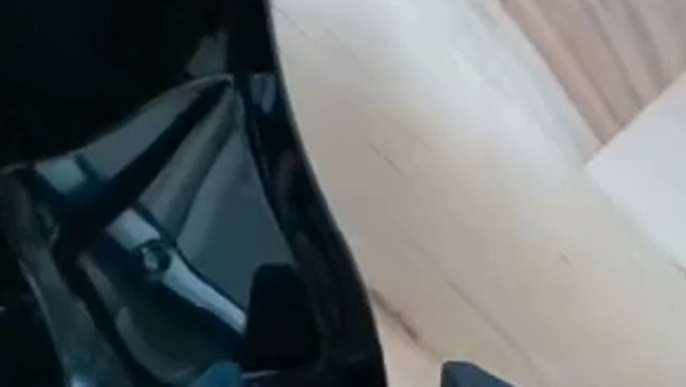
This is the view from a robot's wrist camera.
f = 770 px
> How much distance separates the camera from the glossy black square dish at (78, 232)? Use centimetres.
I'd estimate 14.3cm.
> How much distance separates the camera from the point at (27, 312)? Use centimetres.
I'd estimate 14.1cm.
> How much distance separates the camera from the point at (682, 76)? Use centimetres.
I'd estimate 12.0cm.
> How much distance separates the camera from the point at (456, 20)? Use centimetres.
I'd estimate 12.8cm.
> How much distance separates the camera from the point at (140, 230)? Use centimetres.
I'd estimate 14.0cm.
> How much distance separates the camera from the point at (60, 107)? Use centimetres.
I'd estimate 13.3cm.
